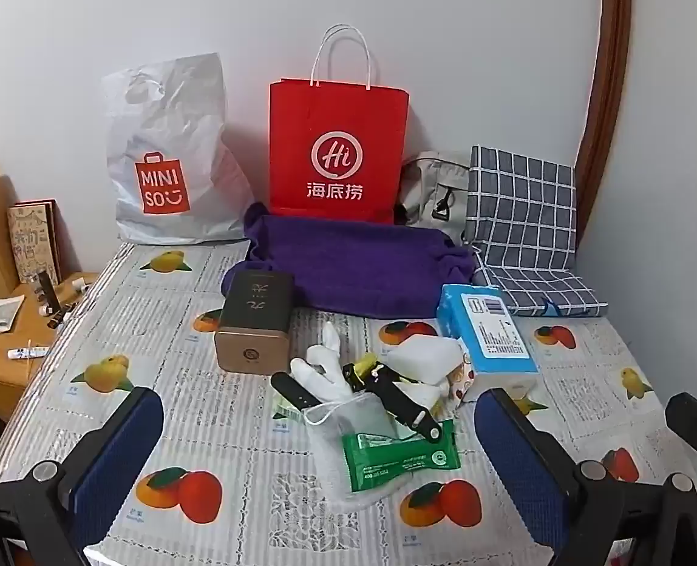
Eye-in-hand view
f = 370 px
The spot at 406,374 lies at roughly 41cm from the camera.
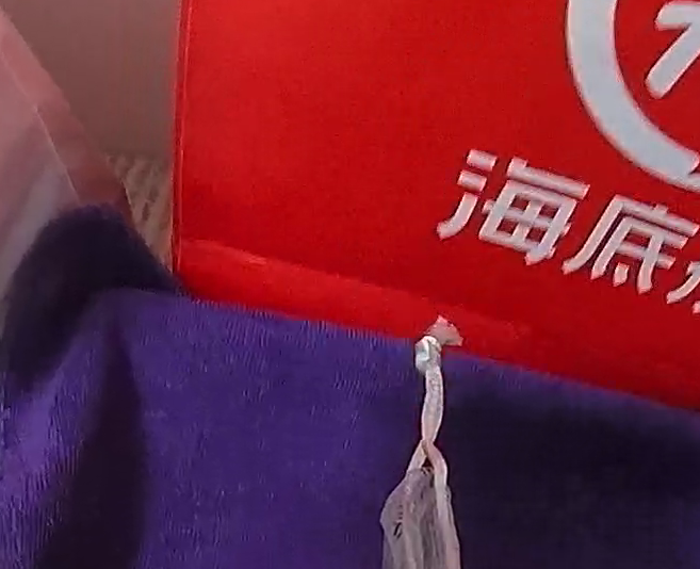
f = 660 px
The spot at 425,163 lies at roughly 15cm from the camera.
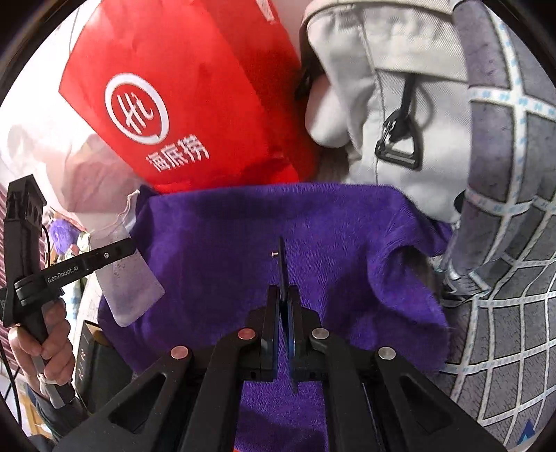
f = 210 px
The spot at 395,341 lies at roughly 9cm from the camera.
